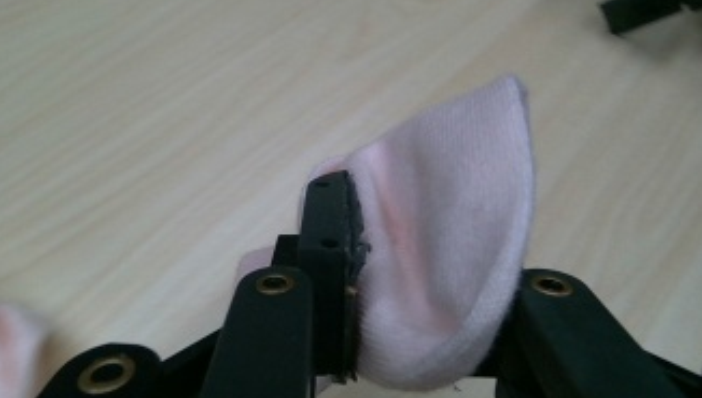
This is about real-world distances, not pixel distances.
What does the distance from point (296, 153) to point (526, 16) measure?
19.3 centimetres

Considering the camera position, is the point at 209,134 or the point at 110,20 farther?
the point at 110,20

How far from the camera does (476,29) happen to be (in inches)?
11.87

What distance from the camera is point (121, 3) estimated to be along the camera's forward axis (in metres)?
0.297

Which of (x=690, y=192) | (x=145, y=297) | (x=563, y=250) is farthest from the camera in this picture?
(x=690, y=192)

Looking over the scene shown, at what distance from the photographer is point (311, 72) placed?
270mm

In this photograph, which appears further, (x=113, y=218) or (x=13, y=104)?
(x=13, y=104)

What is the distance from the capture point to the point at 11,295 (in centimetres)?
19.0

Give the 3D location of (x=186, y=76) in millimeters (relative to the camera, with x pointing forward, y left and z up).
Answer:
(264, 94, 70)

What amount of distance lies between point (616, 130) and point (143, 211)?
9.87 inches

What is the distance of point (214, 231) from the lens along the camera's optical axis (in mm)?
211

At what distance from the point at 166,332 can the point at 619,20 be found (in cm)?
31.2

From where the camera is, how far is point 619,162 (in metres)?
0.245

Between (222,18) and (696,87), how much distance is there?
295mm

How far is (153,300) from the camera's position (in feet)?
0.630

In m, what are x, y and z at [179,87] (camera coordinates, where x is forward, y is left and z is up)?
(0.258, 0.096, 0.063)

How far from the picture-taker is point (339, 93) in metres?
0.262
